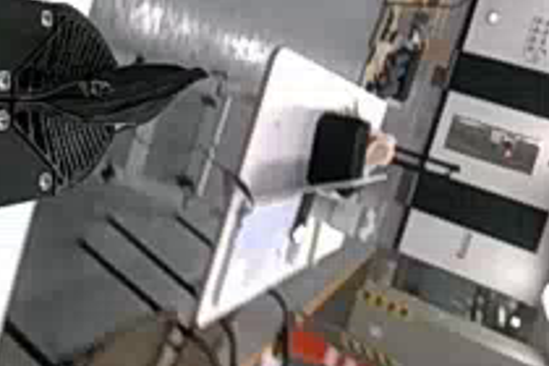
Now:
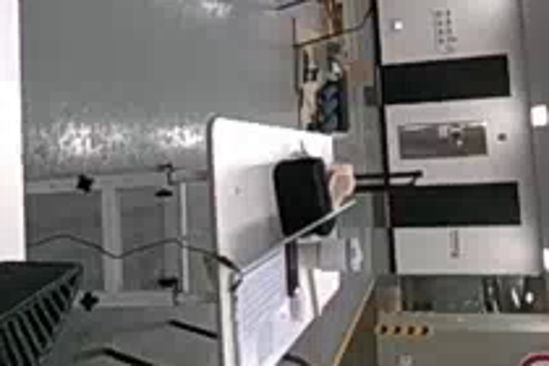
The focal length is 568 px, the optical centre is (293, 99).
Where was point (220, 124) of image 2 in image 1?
[285, 55]
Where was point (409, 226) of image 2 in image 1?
[427, 211]
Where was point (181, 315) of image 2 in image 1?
[187, 214]
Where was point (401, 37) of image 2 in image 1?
[491, 31]
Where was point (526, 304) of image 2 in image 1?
[510, 327]
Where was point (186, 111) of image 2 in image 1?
[259, 25]
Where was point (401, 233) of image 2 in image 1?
[416, 216]
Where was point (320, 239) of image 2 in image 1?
[339, 198]
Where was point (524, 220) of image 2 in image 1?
[541, 250]
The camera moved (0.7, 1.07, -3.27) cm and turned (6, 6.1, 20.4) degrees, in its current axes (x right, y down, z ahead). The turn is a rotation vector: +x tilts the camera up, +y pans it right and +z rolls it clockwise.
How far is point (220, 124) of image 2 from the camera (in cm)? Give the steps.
In image 1: (285, 55)
Lens distortion: small
Corrected for the turn = (285, 55) rotated by (-6, -6.1, -20.4) degrees = (221, 130)
Shift in y = 130 - 124 = 6 px, too small to triangulate
Estimated depth ≈ 120.2 cm
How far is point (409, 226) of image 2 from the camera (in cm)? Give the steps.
In image 1: (427, 211)
Lens distortion: small
Corrected for the turn = (427, 211) rotated by (-6, -6.1, -20.4) degrees = (409, 226)
Shift in x = 409 - 409 = 0 px, too small to triangulate
Estimated depth ≈ 906.5 cm
